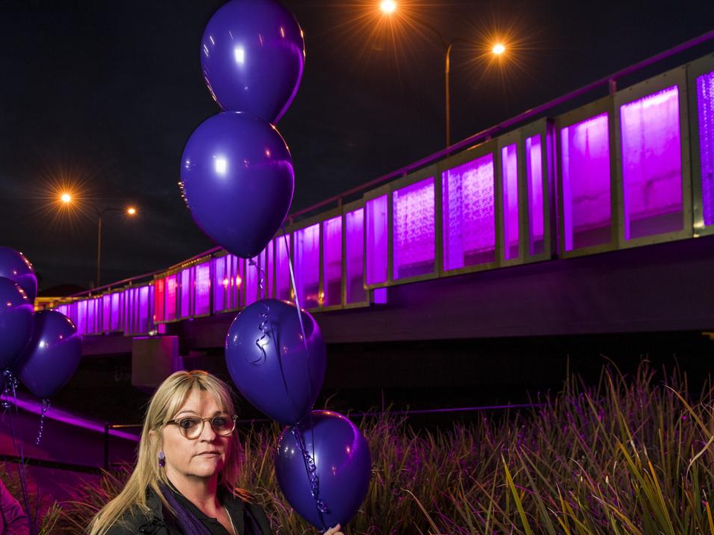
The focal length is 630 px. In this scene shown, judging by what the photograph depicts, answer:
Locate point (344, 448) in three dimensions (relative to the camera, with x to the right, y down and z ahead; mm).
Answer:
(-57, 810, 2837)

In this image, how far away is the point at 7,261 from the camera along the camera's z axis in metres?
5.24

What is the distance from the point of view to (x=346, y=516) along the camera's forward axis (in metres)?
2.89

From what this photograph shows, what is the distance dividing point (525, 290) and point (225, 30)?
6.22 m

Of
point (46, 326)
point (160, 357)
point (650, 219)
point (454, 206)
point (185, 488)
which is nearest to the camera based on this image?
point (185, 488)

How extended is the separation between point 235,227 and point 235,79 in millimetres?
737

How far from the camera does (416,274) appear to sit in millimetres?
9906

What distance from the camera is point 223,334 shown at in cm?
1734

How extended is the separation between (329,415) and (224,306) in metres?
14.7

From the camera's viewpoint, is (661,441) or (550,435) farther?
(550,435)

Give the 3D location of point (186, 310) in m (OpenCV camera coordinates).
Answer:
(-5.31, 1.35, 19.38)

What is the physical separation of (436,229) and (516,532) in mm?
6525

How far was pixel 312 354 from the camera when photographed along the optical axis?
2.90 metres

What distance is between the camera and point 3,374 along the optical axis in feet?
16.5

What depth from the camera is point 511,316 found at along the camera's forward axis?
28.2 ft

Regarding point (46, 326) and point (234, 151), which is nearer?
point (234, 151)

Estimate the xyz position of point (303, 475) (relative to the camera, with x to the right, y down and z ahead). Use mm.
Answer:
(-237, 918, 2789)

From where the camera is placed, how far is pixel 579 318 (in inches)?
304

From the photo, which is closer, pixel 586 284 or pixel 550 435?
pixel 550 435

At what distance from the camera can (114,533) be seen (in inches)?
74.0

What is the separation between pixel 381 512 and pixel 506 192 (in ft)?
16.9

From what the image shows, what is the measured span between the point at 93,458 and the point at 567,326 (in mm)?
13159

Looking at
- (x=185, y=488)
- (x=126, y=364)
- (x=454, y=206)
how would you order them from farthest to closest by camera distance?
(x=126, y=364) > (x=454, y=206) > (x=185, y=488)
